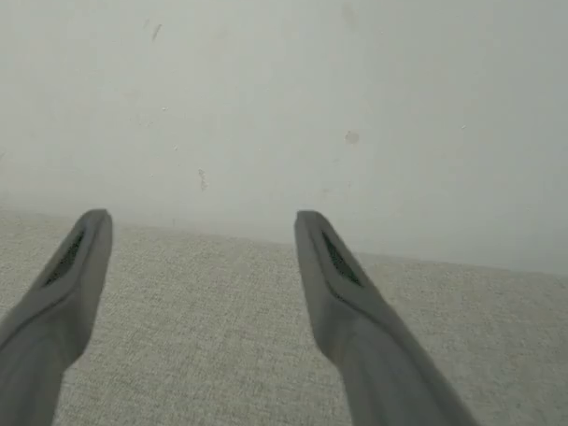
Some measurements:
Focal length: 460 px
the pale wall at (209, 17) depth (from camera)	309 millimetres
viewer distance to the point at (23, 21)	341 millimetres
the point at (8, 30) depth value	349 millimetres
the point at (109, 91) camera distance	360 millimetres
